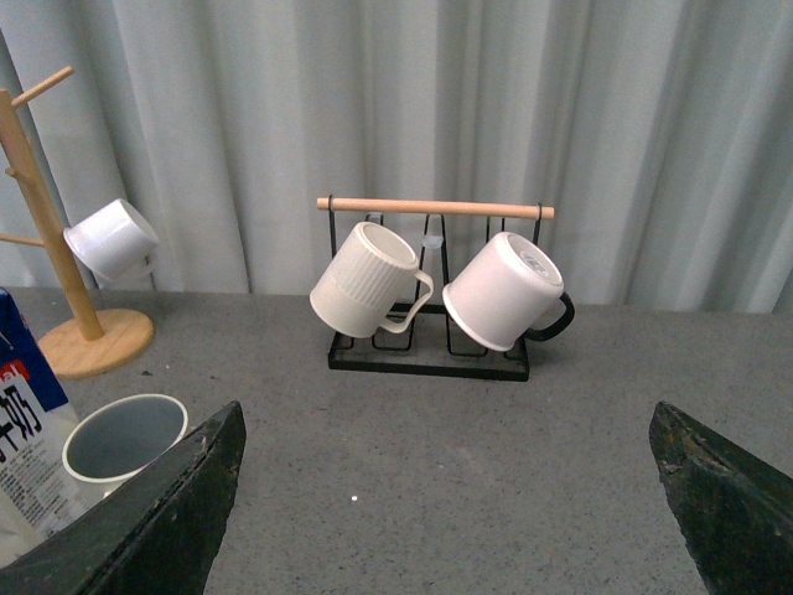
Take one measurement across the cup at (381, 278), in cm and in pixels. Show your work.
Physical size ~ 11.4 cm
Endpoints: (344, 334), (405, 242)
Apparent size = sqrt((405 - 344)**2 + (334 - 242)**2) = 110 px
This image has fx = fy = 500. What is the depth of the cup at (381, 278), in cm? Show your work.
Depth = focal length * physical size / apparent size = 500 * 11.4 / 110 = 51.8 cm
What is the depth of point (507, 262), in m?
0.456
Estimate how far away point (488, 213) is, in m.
0.514
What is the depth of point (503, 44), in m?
0.560
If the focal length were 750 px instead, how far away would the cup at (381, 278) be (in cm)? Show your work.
Depth = focal length * physical size / apparent size = 750 * 11.4 / 110 = 77.7 cm
